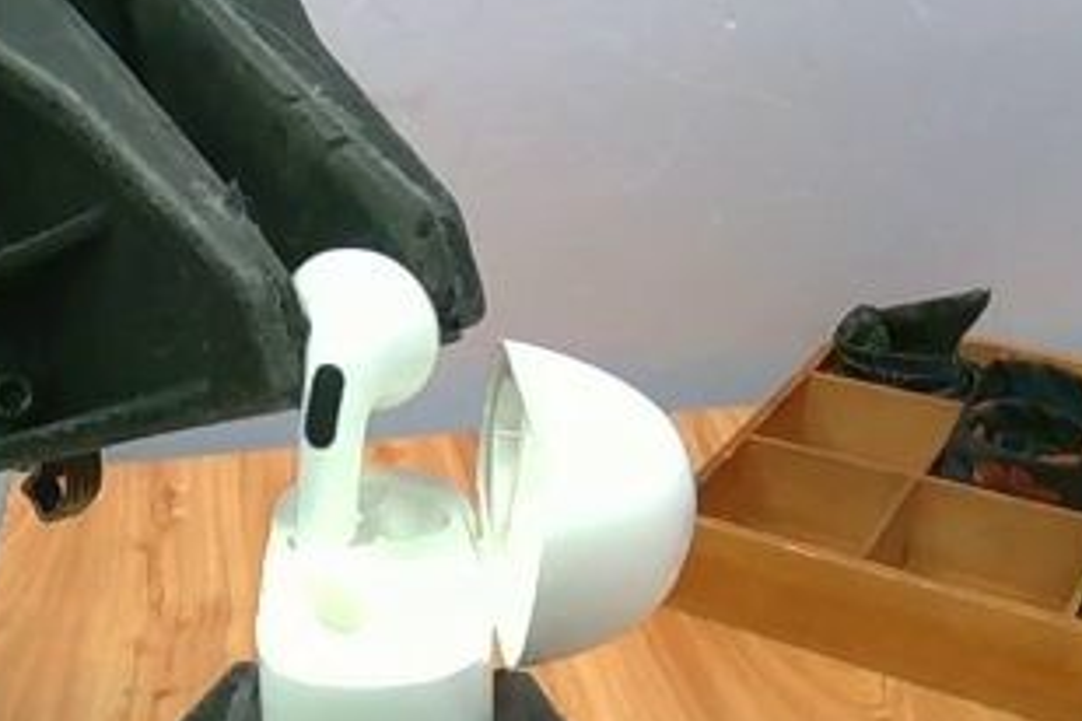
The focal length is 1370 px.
If a push sent the white earbud at pixel (372, 323) sliding away from the lid, which direction would it head from the camera's viewpoint, right or left? left
If the lid were in the middle of the frame, which direction, left or right, would the camera turn to put the white earbud at pixel (372, 323) there instead? left
